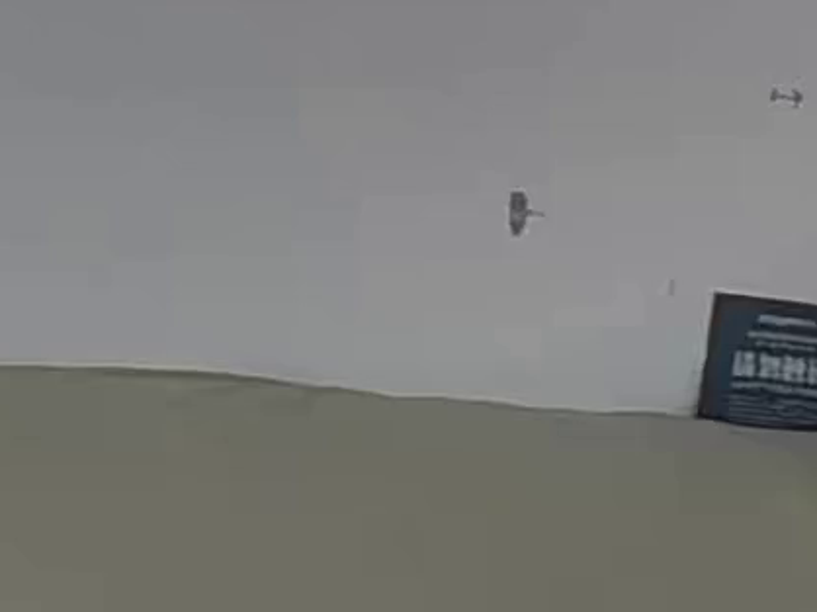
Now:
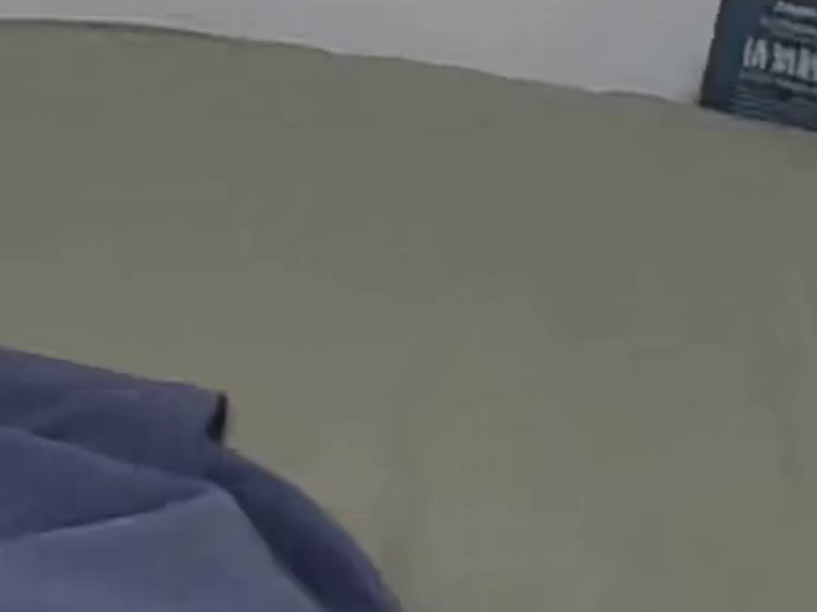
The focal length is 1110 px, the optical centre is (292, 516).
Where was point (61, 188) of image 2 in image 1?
[165, 545]
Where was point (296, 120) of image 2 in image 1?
[349, 469]
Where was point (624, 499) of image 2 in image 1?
out of view
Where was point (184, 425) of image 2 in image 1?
out of view
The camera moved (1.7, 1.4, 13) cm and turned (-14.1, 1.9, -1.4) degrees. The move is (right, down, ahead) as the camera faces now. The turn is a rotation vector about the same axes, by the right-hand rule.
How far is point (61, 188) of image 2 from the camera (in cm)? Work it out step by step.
In image 1: (165, 545)
Lens distortion: too large to triangulate
Depth by eye ≈ 53.7 cm
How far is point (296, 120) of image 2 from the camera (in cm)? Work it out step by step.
In image 1: (349, 469)
Lens distortion: too large to triangulate
Depth by eye ≈ 68.1 cm
